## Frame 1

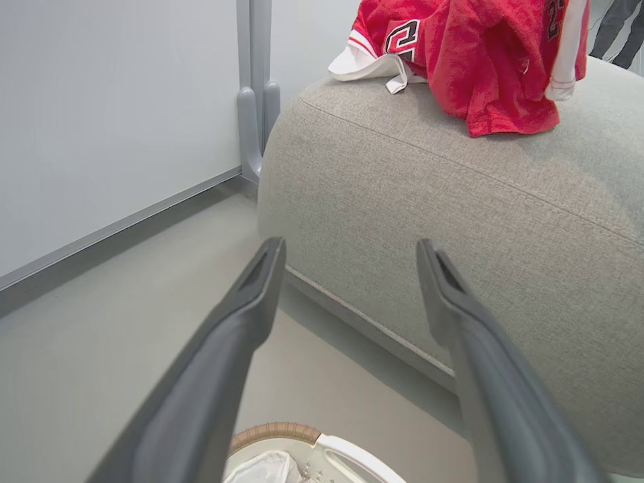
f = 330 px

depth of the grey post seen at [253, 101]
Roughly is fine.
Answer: 63 cm or so.
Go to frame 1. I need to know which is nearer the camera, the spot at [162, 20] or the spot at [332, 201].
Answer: Going with the spot at [332, 201].
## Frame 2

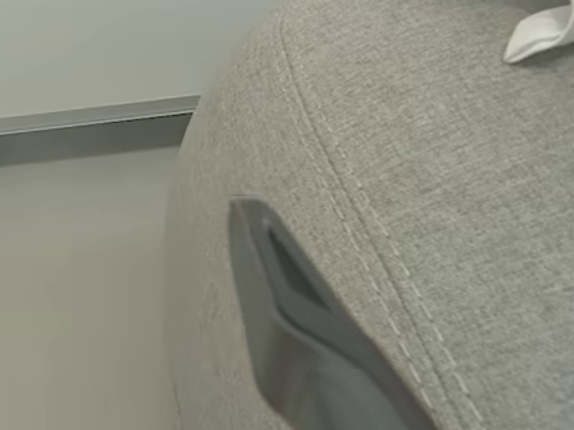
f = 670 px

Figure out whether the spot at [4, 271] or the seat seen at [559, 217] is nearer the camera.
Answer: Looks like the seat seen at [559, 217].
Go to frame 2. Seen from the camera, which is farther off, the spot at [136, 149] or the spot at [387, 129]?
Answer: Looks like the spot at [136, 149].
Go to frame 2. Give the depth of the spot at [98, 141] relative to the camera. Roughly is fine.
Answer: That's 68 cm.
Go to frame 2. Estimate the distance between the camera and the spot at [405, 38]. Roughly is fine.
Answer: Somewhere near 24 cm.
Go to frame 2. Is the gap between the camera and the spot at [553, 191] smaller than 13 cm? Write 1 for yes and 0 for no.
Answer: 0
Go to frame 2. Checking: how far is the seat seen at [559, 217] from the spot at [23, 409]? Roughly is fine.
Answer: They're about 41 cm apart.
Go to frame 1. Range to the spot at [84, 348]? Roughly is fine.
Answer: 45 cm or so.
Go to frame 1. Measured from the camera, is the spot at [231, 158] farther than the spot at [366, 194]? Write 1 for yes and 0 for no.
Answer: 1
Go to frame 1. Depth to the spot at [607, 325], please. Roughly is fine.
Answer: Somewhere near 24 cm.
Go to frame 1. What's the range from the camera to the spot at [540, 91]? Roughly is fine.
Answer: About 26 cm from the camera.
